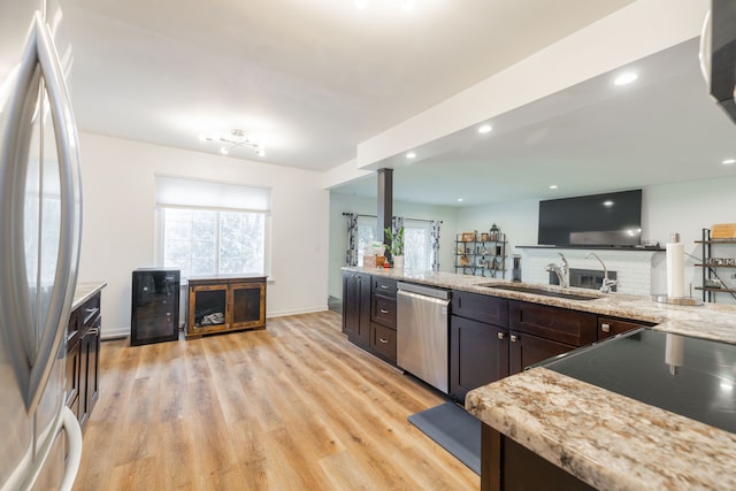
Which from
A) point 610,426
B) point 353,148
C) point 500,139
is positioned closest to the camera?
point 610,426

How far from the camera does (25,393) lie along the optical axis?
525 mm

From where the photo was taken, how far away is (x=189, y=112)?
123 inches

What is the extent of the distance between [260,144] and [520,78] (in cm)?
302

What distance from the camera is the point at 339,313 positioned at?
17.9ft

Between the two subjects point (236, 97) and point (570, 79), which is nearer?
point (570, 79)

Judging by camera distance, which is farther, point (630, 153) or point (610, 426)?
point (630, 153)

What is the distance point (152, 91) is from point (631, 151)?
5.24 m

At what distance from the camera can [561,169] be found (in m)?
4.62

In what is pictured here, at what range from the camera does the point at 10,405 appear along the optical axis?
0.49m

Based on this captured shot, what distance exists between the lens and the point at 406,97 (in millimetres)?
2729

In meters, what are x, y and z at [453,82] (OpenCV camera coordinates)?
(0.69, -1.31, 2.46)

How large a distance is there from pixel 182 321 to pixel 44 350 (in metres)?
4.48

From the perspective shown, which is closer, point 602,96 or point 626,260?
point 602,96

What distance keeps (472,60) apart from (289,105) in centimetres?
168

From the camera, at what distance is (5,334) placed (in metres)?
0.47

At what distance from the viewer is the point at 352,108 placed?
9.78 feet

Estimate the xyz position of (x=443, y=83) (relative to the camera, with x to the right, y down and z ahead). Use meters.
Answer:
(0.61, -1.31, 2.48)

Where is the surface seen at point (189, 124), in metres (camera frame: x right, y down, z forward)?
(-2.02, -1.36, 3.46)

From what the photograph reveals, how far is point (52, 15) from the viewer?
2.20 feet

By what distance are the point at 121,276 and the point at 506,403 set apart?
485 cm

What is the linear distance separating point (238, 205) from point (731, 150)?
6.43m

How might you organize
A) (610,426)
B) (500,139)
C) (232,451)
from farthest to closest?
(500,139) > (232,451) > (610,426)
